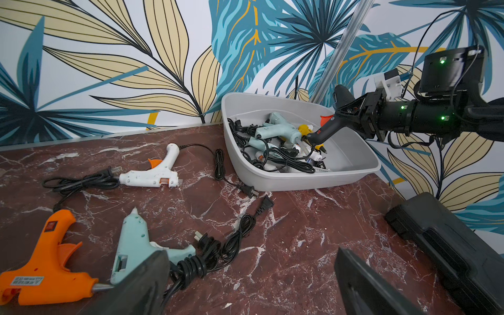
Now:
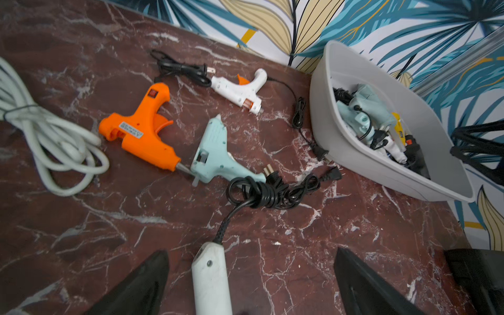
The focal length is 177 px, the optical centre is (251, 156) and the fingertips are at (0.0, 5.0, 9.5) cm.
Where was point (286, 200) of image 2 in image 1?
[225, 255]
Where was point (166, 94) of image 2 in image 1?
[68, 218]
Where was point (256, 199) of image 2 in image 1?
[182, 279]
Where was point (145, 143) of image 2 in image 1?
[47, 286]
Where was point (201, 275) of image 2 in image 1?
out of view
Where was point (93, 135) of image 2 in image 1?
out of view
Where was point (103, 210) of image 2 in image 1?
out of view
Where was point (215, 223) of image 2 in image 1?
out of view
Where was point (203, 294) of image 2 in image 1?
out of view
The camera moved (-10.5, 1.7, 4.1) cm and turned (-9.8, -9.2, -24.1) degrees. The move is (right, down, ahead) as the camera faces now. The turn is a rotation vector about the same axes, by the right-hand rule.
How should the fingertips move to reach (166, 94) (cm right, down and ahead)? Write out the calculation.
In image 1: (68, 218)
Lens distortion: small
Corrected for the turn = (68, 218) rotated by (9.8, 9.2, 24.1) degrees = (118, 118)
Parallax in x = 118 − 166 = -48 px
Pixels from centre = 118 − 251 = -133 px
Depth = (focal length × move right − pixels from centre × move ahead) / parallax = (177 × (-10.5) − (-133) × 4.1) / (-48) = (-1858.5 − (-545.3)) / (-48) = -1313.2 / (-48) = 27.4 cm
Right of the camera ≈ -13.4 cm
Down from the camera ≈ -9.1 cm
From the fingertips = (right, down, depth) − fingertips = (-13.4, -9.1, 27.4) − (0.0, 5.0, 9.5) = (-13.4, -14.1, 17.9) cm
Is that point where the fingertips would close? no
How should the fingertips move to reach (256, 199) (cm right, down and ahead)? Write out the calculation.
In image 1: (182, 279)
Lens distortion: small
Corrected for the turn = (182, 279) rotated by (9.8, 9.2, 24.1) degrees = (185, 207)
Parallax in x = 185 − 256 = -71 px
Pixels from centre = 185 − 251 = -66 px
Depth = (focal length × move right − pixels from centre × move ahead) / parallax = (177 × (-10.5) − (-66) × 4.1) / (-71) = (-1858.5 − (-270.6)) / (-71) = -1587.9 / (-71) = 22.4 cm
Right of the camera ≈ 0.6 cm
Down from the camera ≈ 5.1 cm
From the fingertips = (right, down, depth) − fingertips = (0.6, 5.1, 22.4) − (0.0, 5.0, 9.5) = (0.6, 0.1, 12.9) cm
Is that point where the fingertips would close? no
